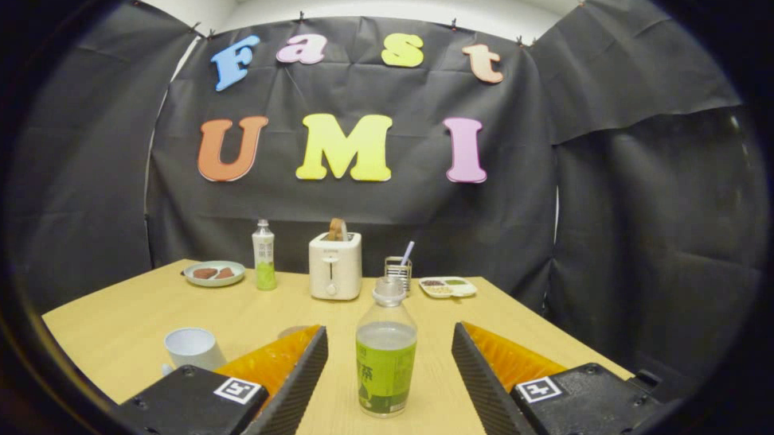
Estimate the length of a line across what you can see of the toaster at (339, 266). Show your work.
Actual span ~ 13.1 cm
Edge pixels: (309, 266), (361, 266)
Span in the image = 361 - 309 = 52 px
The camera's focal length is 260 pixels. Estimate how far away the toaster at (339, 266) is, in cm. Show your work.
Depth = focal length * actual span / span in the image = 260 * 13.1 / 52 = 65.5 cm
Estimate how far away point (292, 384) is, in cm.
7.9
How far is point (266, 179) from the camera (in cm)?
86.0
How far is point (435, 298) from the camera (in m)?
0.644
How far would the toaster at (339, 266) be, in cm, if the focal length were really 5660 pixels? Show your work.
Depth = focal length * actual span / span in the image = 5660 * 13.1 / 52 = 1425.9 cm
